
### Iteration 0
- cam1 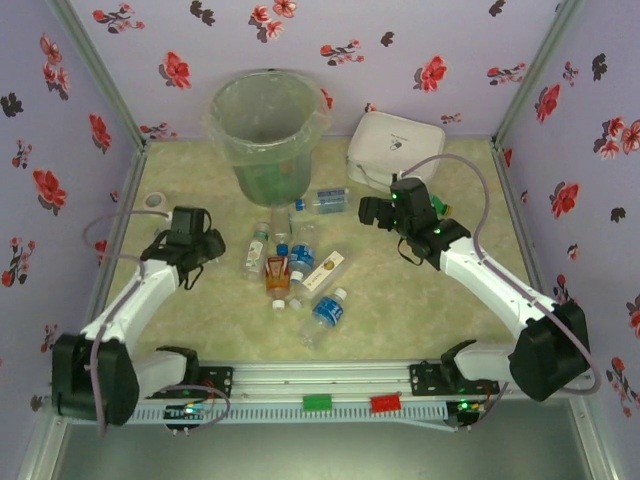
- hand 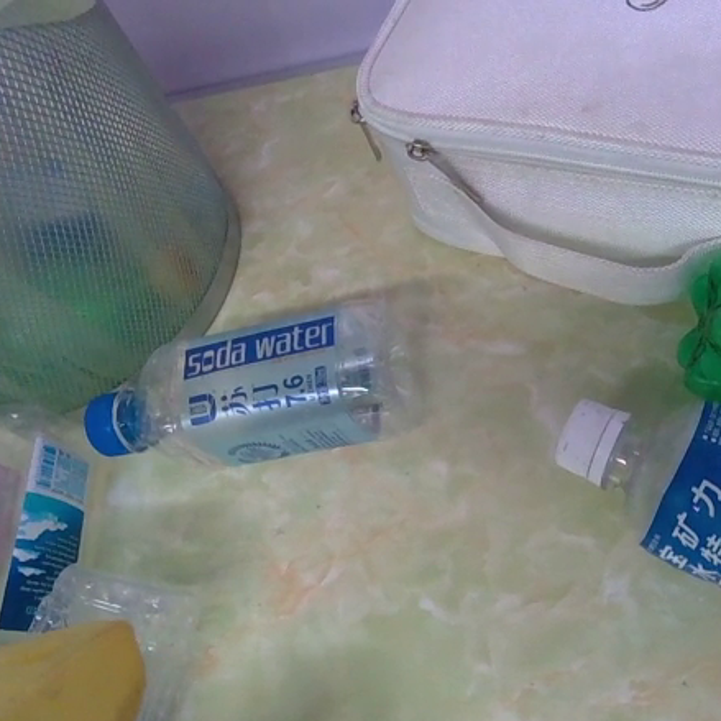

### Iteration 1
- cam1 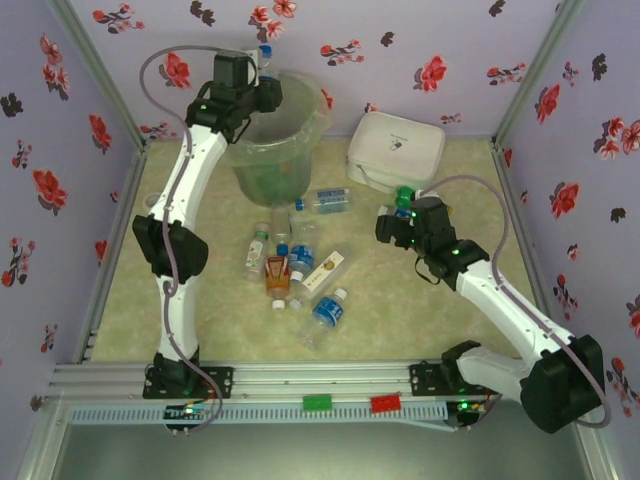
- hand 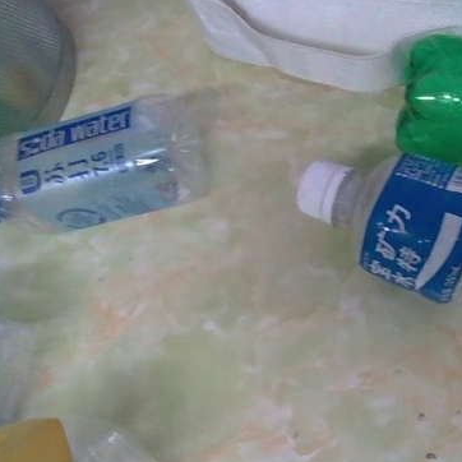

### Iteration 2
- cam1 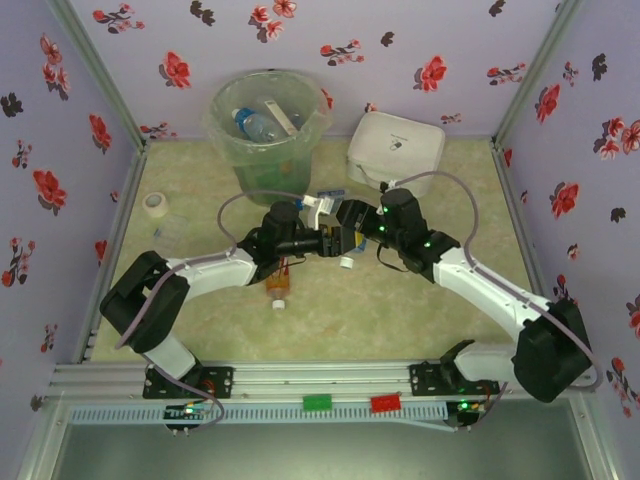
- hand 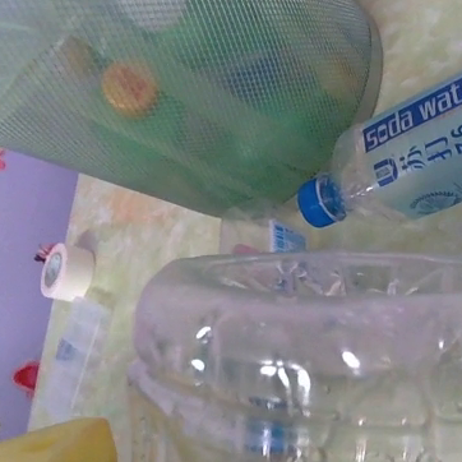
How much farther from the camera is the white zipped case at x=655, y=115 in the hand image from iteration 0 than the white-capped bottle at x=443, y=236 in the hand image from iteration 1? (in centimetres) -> 3.4 centimetres
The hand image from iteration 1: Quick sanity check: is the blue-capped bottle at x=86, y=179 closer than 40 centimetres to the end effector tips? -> Yes
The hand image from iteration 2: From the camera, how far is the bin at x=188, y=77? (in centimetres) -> Approximately 26.6 centimetres
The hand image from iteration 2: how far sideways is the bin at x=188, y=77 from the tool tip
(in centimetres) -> 6.5 centimetres left
